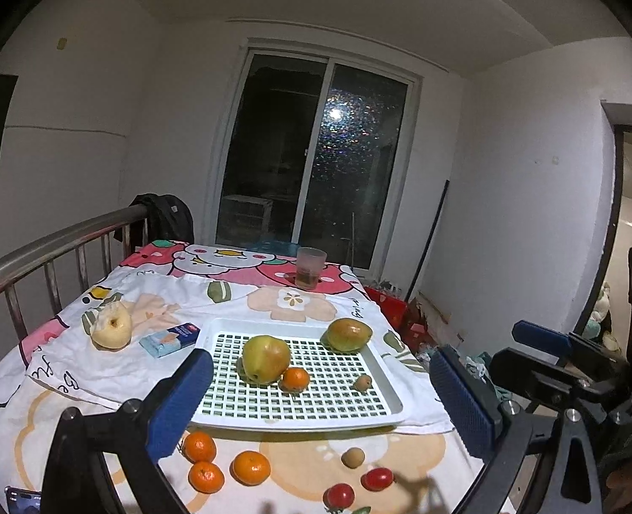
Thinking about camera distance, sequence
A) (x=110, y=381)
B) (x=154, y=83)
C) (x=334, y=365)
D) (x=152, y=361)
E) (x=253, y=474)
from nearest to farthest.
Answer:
(x=253, y=474), (x=110, y=381), (x=152, y=361), (x=334, y=365), (x=154, y=83)

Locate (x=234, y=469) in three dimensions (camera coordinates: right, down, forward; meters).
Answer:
(-0.088, 0.219, 0.195)

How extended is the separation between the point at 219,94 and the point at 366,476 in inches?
92.02

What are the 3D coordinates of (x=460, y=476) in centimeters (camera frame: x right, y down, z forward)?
(19.6, 29.1, 21.5)

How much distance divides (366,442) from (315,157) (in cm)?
209.7

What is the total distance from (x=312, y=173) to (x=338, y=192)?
278 mm

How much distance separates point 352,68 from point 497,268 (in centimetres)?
199.0

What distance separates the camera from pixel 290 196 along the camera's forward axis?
2197mm

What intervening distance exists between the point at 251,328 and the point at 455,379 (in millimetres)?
432

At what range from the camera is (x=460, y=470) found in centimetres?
22.5

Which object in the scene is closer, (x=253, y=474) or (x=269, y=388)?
(x=253, y=474)

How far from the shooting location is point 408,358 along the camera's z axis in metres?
0.485

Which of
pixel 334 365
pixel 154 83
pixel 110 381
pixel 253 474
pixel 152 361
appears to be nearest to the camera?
pixel 253 474

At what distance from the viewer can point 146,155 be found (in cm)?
178.1

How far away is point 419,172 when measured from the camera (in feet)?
6.672

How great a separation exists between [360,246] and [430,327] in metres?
0.943

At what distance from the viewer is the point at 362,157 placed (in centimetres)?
210.2

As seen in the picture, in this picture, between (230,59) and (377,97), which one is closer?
(230,59)

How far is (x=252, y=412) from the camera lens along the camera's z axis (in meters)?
0.287

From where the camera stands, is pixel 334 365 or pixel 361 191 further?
pixel 361 191

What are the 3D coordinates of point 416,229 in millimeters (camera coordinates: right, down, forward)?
(885, -250, 2174)

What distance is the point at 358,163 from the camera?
6.932 ft

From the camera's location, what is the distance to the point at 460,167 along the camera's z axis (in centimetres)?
189.8
